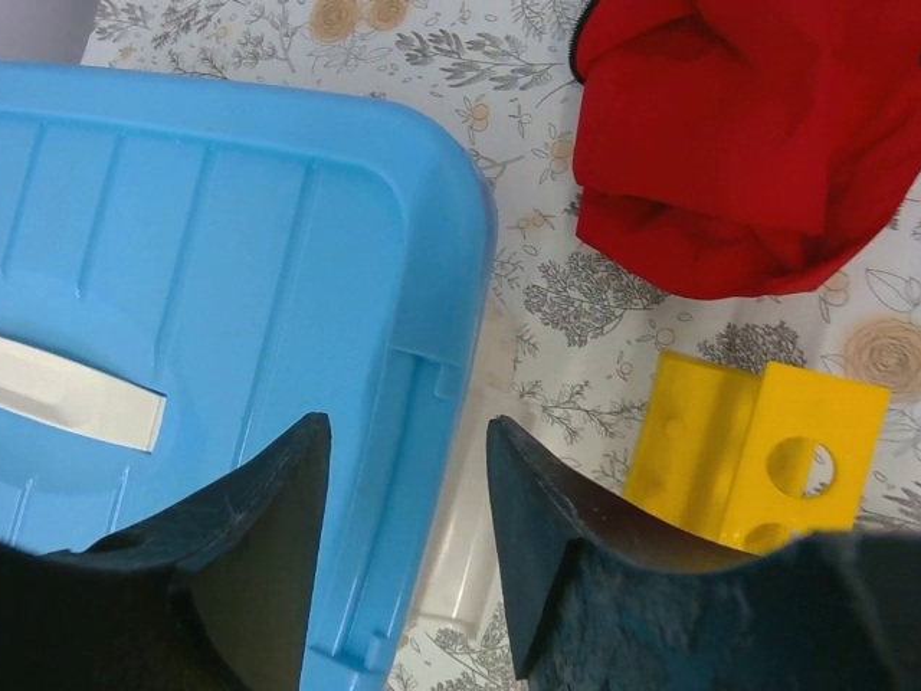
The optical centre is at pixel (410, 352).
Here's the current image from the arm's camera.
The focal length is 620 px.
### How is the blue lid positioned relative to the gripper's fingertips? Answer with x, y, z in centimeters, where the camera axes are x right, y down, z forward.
(-6.3, -5.7, 5.9)

